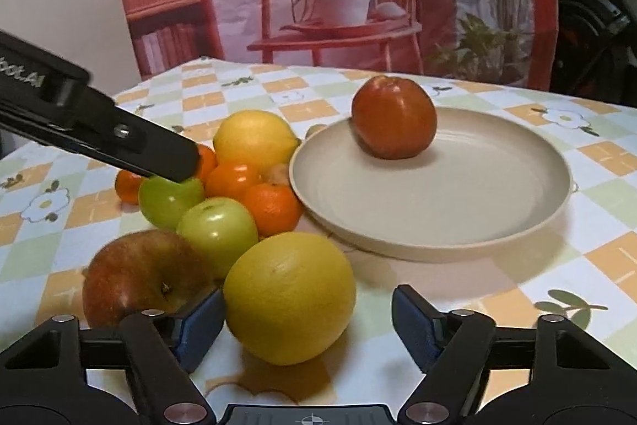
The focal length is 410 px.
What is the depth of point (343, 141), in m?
0.329
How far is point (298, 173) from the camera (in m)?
0.277
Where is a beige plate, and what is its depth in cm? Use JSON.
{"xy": [490, 180], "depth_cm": 27.5}
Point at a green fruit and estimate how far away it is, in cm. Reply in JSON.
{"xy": [165, 200], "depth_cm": 25.3}
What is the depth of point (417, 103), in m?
0.292
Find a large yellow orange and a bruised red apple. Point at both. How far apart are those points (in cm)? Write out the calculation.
Large yellow orange: pixel (291, 292), depth: about 13.4 cm
Bruised red apple: pixel (392, 113), depth: about 29.2 cm
Gap in the image plane: about 11.4 cm
Depth gap = 29.2 - 13.4 = 15.8 cm
Total distance = sqrt(gap in the image plane^2 + depth gap^2) = sqrt(11.4^2 + 15.8^2) = 19.5 cm
